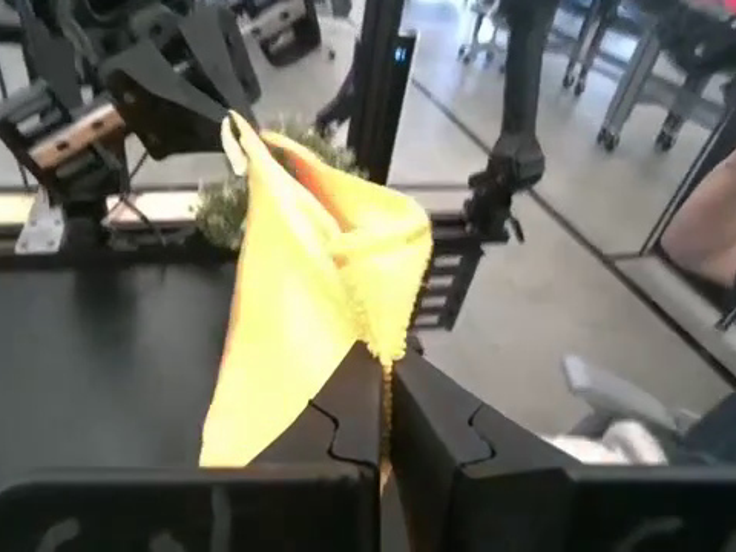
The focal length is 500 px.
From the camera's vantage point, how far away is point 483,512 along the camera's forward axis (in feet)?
0.173

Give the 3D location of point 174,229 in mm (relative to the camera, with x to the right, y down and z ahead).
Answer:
(-283, -68, 705)

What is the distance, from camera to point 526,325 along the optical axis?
2.107 meters

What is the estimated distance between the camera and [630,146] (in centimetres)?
405.1

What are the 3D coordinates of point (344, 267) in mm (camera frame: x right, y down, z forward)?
(-5, -2, 105)

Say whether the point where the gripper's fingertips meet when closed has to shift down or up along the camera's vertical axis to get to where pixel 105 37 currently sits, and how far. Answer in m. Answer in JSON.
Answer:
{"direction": "up", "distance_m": 0.139}

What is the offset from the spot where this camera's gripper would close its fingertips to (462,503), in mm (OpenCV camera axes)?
(8, 7, -51)

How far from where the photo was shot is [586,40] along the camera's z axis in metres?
4.367

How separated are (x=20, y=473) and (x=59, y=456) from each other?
3.1 cm

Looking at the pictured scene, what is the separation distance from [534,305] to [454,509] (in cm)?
228.0

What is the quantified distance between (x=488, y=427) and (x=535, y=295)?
234.1 centimetres

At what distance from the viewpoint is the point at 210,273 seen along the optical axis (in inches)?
25.79

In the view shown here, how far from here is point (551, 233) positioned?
2768mm

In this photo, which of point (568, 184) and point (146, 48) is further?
point (568, 184)

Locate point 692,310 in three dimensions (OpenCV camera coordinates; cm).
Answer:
(147.3, 15.8, 233.8)

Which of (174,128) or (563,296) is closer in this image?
(174,128)

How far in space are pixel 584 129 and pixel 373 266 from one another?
4.663 meters

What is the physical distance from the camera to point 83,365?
50.2 cm

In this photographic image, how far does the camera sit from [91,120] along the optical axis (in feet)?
0.769

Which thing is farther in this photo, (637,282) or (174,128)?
(637,282)

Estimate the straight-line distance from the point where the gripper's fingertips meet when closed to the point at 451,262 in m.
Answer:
0.706

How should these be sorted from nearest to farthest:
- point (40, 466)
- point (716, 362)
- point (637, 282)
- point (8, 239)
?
1. point (40, 466)
2. point (8, 239)
3. point (716, 362)
4. point (637, 282)

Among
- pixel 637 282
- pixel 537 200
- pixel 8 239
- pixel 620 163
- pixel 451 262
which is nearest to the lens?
pixel 8 239

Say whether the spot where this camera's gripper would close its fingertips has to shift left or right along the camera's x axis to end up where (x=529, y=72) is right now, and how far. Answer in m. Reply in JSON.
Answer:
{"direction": "right", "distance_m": 0.218}

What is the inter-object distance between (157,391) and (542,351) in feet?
5.759

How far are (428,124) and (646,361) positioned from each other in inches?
90.25

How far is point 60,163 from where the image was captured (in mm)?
238
